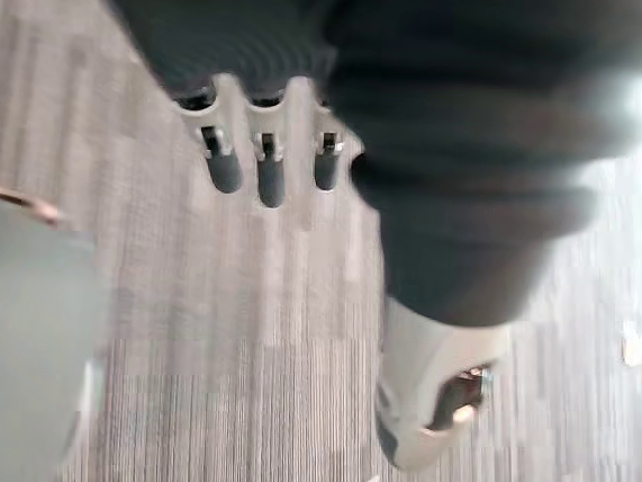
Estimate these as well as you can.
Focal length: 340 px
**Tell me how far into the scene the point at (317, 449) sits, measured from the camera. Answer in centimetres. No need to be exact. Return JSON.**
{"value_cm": 67}

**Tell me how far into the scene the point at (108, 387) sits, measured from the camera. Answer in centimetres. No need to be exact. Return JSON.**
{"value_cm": 52}

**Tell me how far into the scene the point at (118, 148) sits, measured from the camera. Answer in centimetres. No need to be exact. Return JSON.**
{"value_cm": 58}

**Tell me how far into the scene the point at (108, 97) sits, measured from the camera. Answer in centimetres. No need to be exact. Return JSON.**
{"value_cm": 58}

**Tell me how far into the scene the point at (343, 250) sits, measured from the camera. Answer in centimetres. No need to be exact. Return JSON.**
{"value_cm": 75}

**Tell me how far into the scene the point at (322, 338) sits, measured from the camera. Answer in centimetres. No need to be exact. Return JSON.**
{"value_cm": 70}

